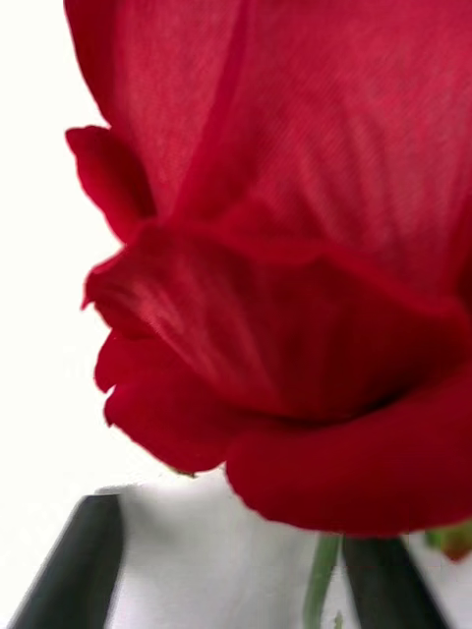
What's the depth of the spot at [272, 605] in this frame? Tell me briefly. Estimated at 11.3 cm.
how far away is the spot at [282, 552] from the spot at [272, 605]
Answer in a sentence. That's roughly 1.8 cm.
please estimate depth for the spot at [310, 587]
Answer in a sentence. It's 11.3 cm away.
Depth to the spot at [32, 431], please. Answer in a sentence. Its depth is about 9.9 cm.
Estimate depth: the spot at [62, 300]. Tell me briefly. About 9.6 cm from the camera.
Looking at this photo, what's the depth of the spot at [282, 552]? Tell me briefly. 11.1 cm from the camera.
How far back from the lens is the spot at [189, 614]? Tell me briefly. Approximately 11.0 cm.
